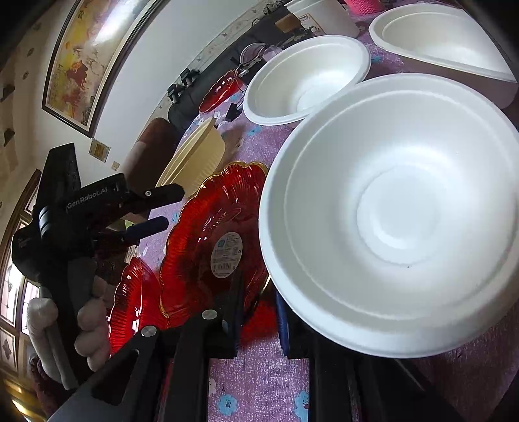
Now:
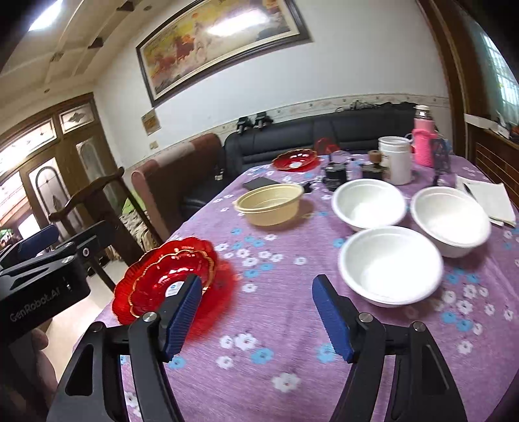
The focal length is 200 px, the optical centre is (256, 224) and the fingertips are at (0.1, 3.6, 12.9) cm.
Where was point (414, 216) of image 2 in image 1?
[391, 52]
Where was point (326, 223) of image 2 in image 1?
[261, 141]
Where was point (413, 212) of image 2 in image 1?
[382, 44]
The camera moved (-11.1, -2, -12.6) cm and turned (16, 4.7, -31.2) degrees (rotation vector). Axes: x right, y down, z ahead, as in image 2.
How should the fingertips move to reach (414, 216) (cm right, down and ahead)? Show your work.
In image 1: (391, 52)
Lens distortion: too large to triangulate
Depth by eye ≈ 22.1 cm
Right of the camera ≈ 22.9 cm
Down from the camera ≈ -1.1 cm
Offset = (right, down, depth) - fingertips = (22.9, -1.1, 22.1) - (0.1, 3.6, 12.9) = (22.8, -4.7, 9.2) cm
Between the fingers? no
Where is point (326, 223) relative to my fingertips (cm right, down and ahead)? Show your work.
In image 1: (261, 141)
Lens distortion: small
Without the rotation = (261, 141) rotated by (-16, -4.7, 31.2) degrees = (270, 208)
Shift in x = 270 - 326 = -56 px
Pixels from centre = 270 - 256 = 14 px
Depth = (focal length × move right - pixels from centre × move ahead) / shift = (200 × (-11.1) - 14 × (-12.6)) / (-56) = (-2220 - (-176.4)) / (-56) = -2043.6 / (-56) = 36.5 cm
Right of the camera ≈ 13.4 cm
Down from the camera ≈ -0.2 cm
Offset = (right, down, depth) - fingertips = (13.4, -0.2, 36.5) - (0.1, 3.6, 12.9) = (13.3, -3.8, 23.6) cm
Between the fingers? no
